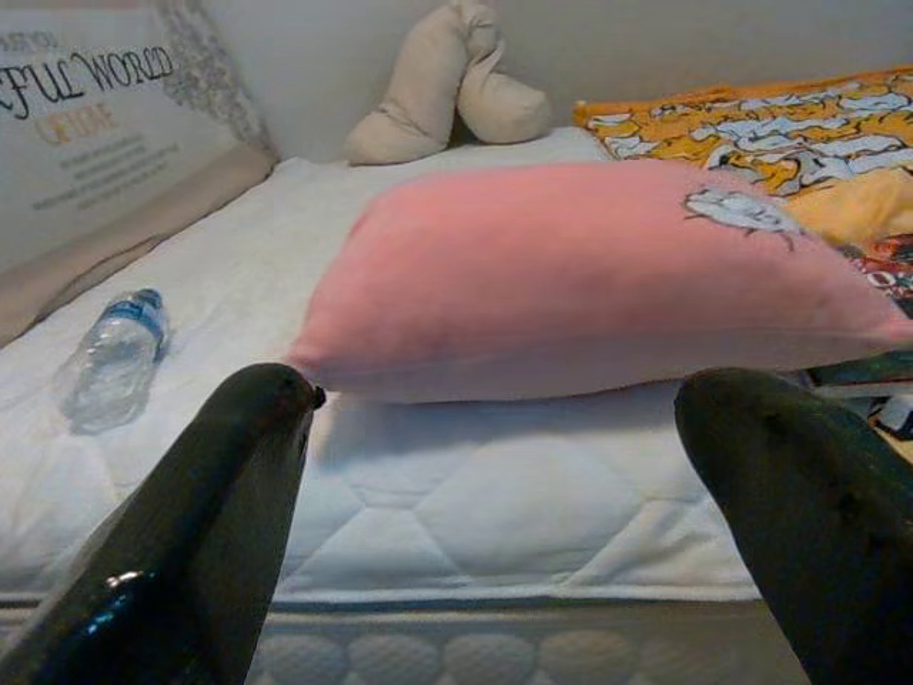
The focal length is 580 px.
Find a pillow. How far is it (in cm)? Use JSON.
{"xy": [571, 271], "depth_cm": 32.7}
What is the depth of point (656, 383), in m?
0.38
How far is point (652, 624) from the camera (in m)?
0.33
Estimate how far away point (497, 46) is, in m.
1.22
